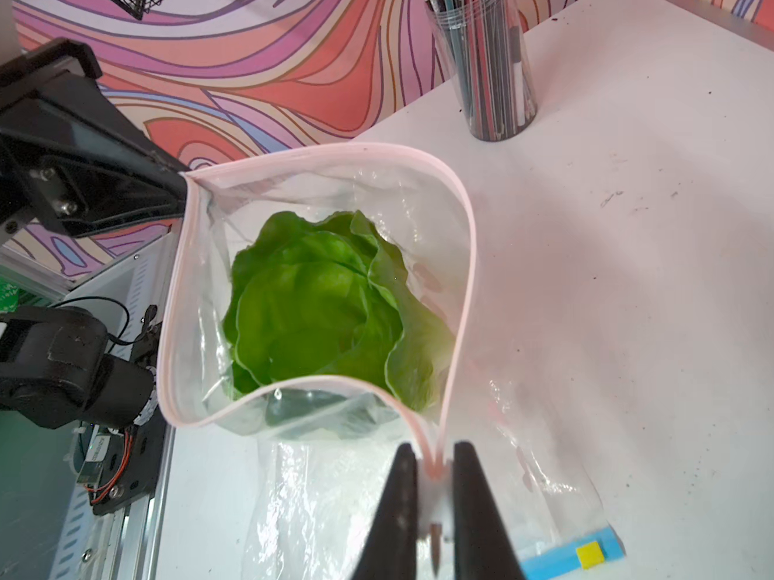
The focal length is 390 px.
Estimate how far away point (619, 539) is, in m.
0.235
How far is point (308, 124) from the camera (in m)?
0.610
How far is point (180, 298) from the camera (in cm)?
17.2
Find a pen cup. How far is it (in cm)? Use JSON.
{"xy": [483, 57], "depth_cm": 39.2}
